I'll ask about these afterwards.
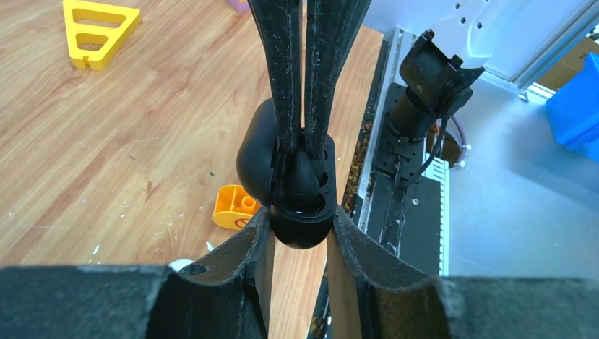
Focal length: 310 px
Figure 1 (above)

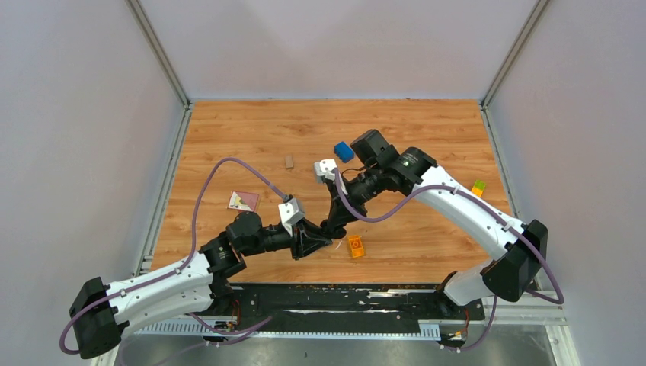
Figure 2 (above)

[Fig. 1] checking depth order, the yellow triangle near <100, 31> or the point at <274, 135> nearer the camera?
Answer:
the point at <274, 135>
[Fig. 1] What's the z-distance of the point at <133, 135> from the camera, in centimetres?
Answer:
36.3 cm
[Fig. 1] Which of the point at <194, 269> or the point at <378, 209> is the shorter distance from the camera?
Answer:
the point at <194, 269>
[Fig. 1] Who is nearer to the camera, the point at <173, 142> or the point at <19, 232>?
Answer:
the point at <19, 232>
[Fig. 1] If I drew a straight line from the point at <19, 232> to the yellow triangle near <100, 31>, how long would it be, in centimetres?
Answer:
28.0 cm
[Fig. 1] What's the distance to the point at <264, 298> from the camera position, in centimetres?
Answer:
9.0 cm
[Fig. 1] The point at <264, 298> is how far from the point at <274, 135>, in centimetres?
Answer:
5.5 cm
